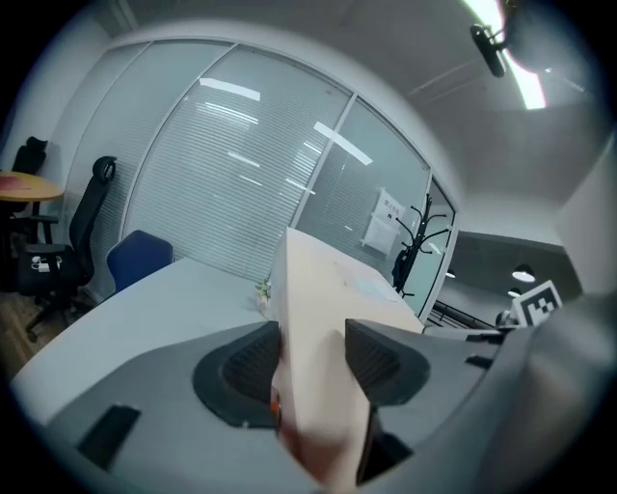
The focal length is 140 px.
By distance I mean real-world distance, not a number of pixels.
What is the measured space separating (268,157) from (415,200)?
4.242 feet

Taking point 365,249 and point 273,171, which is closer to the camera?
point 273,171

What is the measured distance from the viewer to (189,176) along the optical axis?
0.65 m

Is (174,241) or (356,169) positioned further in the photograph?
(356,169)

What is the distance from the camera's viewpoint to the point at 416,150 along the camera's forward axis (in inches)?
42.45

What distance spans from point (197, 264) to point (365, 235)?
43.81 inches

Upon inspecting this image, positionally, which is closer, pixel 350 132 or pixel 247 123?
pixel 247 123

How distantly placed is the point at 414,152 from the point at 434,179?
44.5cm

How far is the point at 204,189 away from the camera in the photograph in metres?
0.69

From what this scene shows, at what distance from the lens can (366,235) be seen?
1036 mm

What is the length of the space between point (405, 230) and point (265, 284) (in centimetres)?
122.9

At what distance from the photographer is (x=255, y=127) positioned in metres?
0.71

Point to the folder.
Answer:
[313, 319]

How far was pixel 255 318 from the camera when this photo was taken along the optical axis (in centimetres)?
50.5

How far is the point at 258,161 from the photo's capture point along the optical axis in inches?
29.73

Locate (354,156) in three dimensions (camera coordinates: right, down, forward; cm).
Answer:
(31.8, -64.8, 92.3)

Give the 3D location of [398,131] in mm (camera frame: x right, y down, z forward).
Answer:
(803, -1045, 989)

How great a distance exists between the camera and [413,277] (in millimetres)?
1362
